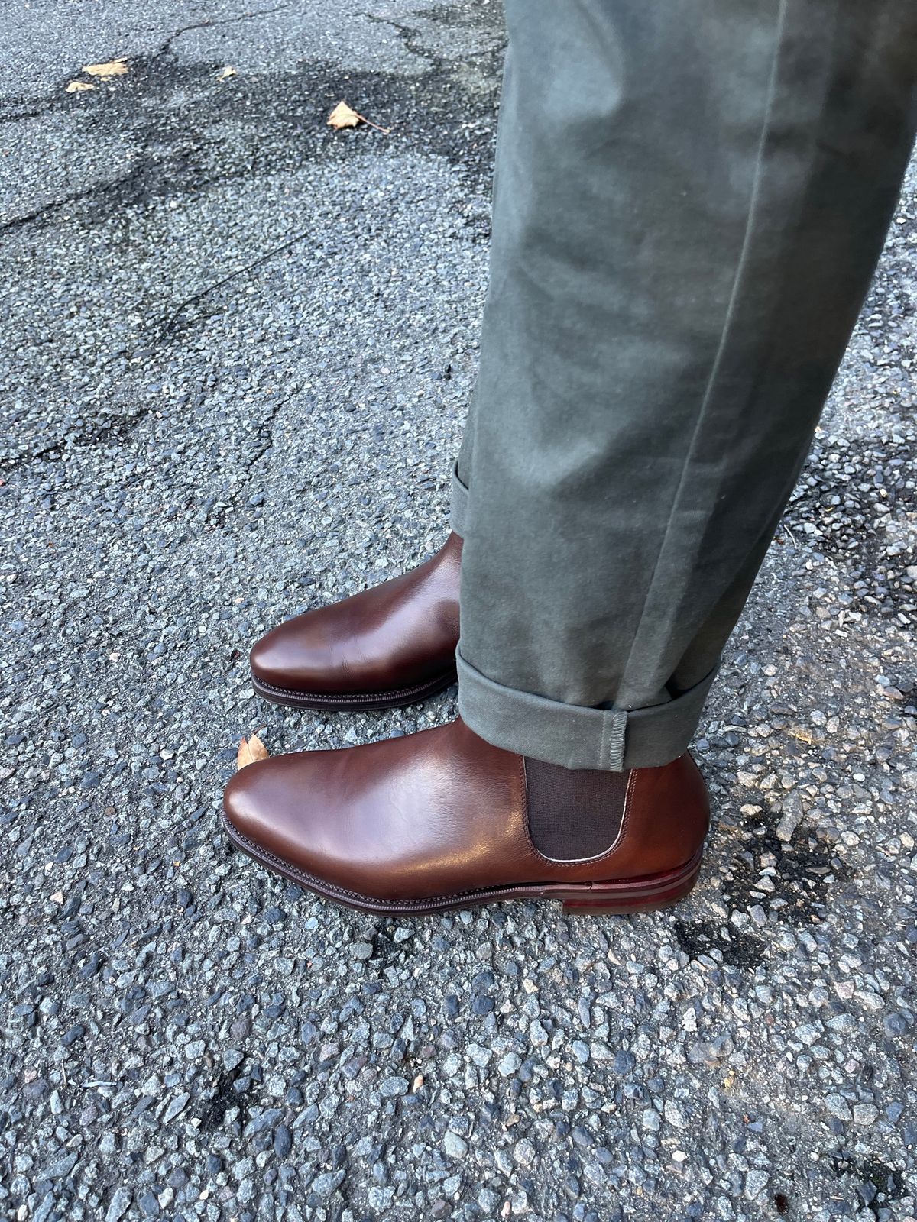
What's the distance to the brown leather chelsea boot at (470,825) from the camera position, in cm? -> 83.9 centimetres
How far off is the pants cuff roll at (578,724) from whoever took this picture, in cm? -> 75.6 centimetres
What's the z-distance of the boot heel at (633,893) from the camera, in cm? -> 85.3 centimetres
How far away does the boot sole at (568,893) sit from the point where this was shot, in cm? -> 85.7 centimetres
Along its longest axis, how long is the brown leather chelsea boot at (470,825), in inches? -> 12.2 inches
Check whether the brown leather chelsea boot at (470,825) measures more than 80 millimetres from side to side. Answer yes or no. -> yes
